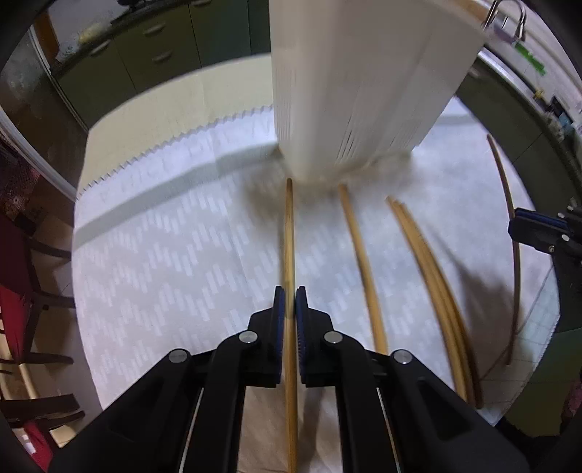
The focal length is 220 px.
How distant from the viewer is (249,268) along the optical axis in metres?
0.155

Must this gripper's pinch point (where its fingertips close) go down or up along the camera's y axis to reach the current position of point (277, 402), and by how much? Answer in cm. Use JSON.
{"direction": "down", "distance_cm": 7.6}

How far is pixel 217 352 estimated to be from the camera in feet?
0.227

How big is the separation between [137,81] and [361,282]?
5.344ft

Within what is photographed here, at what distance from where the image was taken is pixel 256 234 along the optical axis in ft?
0.535

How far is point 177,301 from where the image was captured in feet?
0.474

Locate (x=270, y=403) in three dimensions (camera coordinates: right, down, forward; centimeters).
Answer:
(-1.3, 11.2, 12.3)

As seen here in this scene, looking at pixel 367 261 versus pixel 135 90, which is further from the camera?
pixel 135 90

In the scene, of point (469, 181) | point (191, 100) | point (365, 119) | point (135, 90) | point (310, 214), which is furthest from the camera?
point (135, 90)

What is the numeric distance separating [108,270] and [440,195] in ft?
1.049

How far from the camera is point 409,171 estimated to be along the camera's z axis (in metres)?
0.189

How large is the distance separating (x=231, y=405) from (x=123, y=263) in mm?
164

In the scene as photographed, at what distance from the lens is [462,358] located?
5.10 inches

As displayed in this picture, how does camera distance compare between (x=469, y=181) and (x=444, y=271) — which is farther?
(x=469, y=181)

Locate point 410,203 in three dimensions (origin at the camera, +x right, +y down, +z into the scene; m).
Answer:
(0.108, -0.032, 0.177)

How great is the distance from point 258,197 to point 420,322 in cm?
16.2

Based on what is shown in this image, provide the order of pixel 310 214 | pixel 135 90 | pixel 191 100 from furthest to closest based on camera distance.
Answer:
pixel 135 90 → pixel 191 100 → pixel 310 214

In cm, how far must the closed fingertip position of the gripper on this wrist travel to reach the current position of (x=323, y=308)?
3.1

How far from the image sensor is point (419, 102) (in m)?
0.116

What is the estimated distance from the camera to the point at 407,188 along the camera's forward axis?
0.183 m

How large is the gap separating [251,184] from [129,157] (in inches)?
6.04

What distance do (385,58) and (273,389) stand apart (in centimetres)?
20.6

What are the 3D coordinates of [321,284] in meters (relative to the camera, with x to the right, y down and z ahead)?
(0.022, 0.031, 0.152)

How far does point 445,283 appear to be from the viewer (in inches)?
6.00

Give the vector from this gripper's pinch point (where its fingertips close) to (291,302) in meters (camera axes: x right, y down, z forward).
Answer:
(0.001, 0.003, 0.000)

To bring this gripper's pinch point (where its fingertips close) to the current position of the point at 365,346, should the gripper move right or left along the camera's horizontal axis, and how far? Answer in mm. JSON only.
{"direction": "right", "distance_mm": 54}

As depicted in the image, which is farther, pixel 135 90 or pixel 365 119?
pixel 135 90
